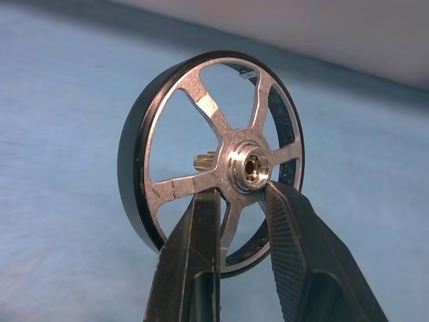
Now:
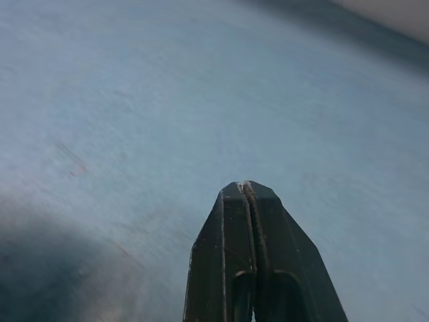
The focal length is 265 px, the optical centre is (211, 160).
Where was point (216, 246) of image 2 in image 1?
on the gripper
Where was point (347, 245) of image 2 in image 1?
hidden
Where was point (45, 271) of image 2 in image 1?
out of view
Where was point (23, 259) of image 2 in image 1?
out of view
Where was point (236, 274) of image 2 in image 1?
on the gripper
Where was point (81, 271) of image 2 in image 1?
out of view
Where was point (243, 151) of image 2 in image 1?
hidden
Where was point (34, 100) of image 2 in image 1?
out of view
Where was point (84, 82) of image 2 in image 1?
out of view
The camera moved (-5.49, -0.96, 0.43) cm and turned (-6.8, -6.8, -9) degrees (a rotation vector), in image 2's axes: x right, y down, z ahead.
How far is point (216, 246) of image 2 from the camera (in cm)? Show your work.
Match in image 1: it moves with the camera, so can't triangulate
Depth by eye ≈ 6.5 cm
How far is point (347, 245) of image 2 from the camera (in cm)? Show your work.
Match in image 1: hidden, so can't triangulate
Depth by eye ≈ 16.0 cm
